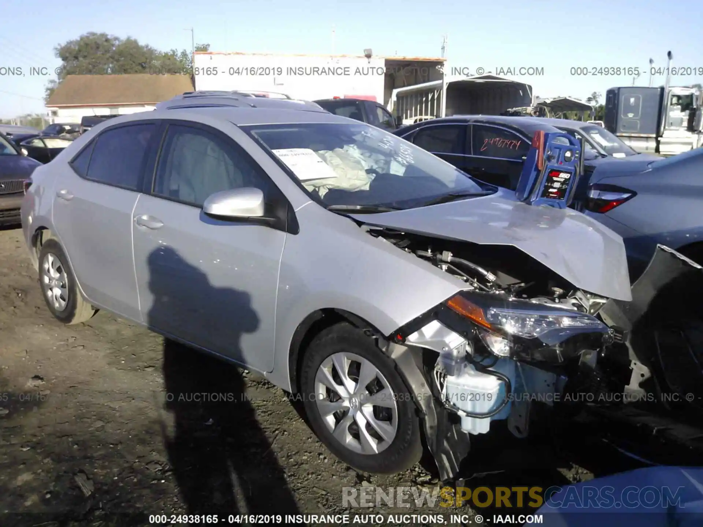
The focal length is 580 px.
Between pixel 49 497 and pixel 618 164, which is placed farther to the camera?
pixel 618 164

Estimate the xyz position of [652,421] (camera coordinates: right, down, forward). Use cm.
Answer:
(127, 67, 244)

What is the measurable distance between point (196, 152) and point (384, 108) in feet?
38.7

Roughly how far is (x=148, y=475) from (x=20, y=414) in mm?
1086

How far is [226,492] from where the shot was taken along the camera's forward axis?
8.69 ft

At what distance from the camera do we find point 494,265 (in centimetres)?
280

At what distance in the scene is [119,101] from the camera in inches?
1654

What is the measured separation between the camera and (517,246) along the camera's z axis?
2.47 m

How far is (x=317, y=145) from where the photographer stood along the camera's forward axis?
11.2 feet

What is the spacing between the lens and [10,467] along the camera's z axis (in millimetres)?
2814

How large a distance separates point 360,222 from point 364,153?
3.26 feet

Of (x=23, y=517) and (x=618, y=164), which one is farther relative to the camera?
(x=618, y=164)

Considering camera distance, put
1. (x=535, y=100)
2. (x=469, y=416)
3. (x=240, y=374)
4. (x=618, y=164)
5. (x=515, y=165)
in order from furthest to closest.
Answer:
1. (x=535, y=100)
2. (x=515, y=165)
3. (x=618, y=164)
4. (x=240, y=374)
5. (x=469, y=416)

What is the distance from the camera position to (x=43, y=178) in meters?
4.55

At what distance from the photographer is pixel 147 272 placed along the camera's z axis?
3520 mm

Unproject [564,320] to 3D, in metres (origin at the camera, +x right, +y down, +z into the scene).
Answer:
(0.89, 0.24, 2.41)

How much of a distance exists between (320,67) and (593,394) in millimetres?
26556

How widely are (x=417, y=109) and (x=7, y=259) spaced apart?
23.3 metres

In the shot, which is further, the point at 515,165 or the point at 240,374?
the point at 515,165

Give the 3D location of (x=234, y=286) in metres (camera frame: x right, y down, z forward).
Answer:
(-0.61, 0.12, 3.05)

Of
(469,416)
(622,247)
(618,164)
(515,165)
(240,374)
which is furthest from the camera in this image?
(515,165)

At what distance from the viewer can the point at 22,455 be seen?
115 inches

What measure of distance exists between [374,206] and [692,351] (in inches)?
64.6
